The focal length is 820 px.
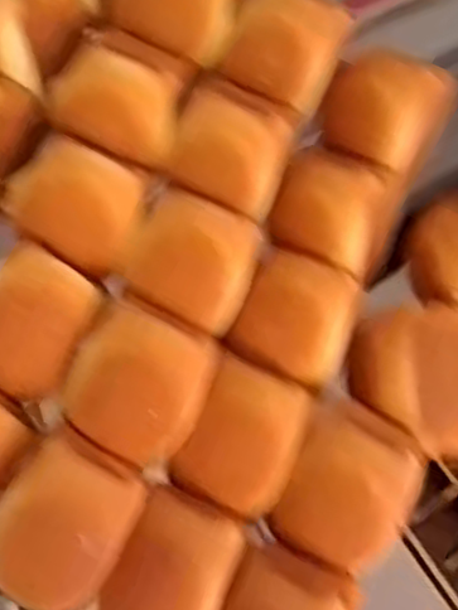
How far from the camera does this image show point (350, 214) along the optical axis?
1.036 ft

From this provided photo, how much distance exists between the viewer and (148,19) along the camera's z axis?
1.069ft

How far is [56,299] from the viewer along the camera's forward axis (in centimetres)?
29.1

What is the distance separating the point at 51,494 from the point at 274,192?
0.451ft

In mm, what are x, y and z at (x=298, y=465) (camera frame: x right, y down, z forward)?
(24, 57, 300)

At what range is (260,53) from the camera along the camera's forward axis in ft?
1.046

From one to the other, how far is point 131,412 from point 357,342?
0.093 meters

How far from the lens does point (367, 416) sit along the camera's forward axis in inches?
11.84

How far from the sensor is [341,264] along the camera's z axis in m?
0.318

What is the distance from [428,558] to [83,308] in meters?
0.569

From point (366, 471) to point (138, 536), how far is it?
0.266ft

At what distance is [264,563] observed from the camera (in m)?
0.294

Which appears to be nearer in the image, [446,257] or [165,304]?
[165,304]

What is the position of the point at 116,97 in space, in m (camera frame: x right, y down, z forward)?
(-0.043, -0.079, 0.304)

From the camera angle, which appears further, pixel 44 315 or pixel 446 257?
pixel 446 257

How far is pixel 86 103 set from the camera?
30.5cm

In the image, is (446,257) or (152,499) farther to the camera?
(446,257)

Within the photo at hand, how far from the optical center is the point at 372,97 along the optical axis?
0.336 meters

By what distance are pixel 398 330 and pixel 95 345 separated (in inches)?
4.57

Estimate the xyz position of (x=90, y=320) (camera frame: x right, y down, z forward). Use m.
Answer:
(-0.049, 0.006, 0.289)

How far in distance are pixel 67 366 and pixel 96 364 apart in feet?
0.034
